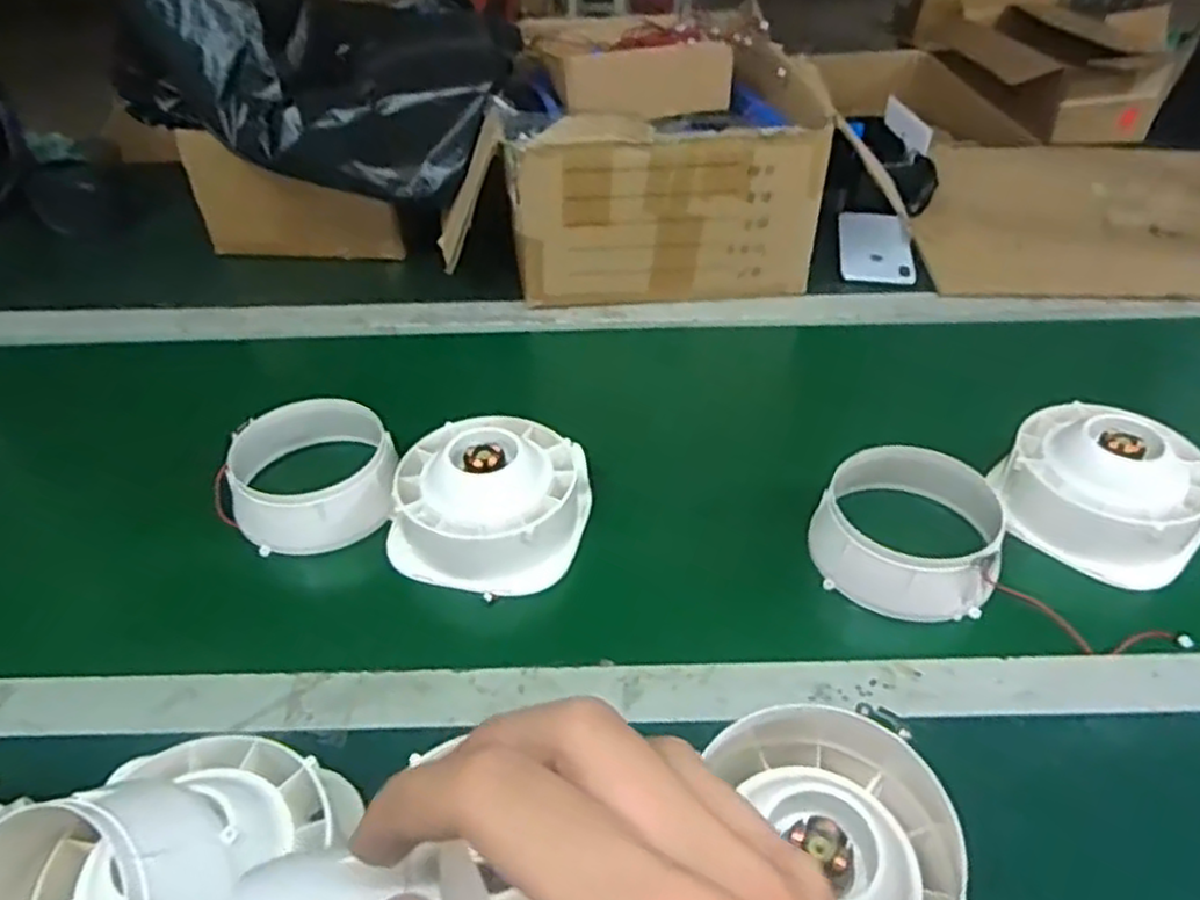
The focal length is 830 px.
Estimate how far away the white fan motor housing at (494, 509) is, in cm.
60.6
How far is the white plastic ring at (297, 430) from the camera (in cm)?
63.7
